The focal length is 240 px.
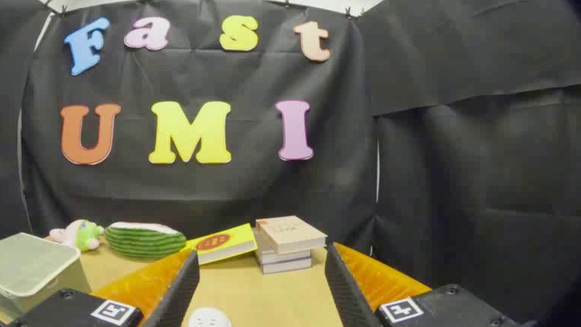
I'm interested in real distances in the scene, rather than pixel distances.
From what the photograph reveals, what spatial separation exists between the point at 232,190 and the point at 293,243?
1.467ft

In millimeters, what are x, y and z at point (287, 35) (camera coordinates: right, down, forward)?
(8, -728, 1053)

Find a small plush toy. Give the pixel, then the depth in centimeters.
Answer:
(78, 232), 57.1 centimeters

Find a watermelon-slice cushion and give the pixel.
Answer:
[143, 240]

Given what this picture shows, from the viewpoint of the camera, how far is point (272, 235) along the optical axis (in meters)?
0.732

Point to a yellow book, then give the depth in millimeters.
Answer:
[224,244], 716 millimeters

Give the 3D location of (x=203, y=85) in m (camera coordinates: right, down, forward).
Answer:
(-0.375, -0.391, 0.965)

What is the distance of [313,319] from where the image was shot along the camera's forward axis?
0.453 m

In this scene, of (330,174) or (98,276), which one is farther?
(330,174)

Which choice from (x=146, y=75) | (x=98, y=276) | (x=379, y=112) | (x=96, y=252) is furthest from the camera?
(x=379, y=112)

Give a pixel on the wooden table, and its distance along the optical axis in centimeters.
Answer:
[281, 316], 46.7 centimeters

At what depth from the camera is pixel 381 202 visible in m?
1.129

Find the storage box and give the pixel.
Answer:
(20,270)

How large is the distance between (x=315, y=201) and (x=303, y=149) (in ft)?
0.921

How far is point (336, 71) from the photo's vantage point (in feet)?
3.582

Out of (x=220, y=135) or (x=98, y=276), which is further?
(x=220, y=135)

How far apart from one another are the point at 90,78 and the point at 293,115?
3.275 feet

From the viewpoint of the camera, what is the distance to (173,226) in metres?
0.937

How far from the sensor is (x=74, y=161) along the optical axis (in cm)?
77.6

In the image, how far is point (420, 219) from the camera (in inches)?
34.54

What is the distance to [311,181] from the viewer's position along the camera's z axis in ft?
3.646

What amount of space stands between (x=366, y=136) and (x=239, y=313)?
3.250 ft
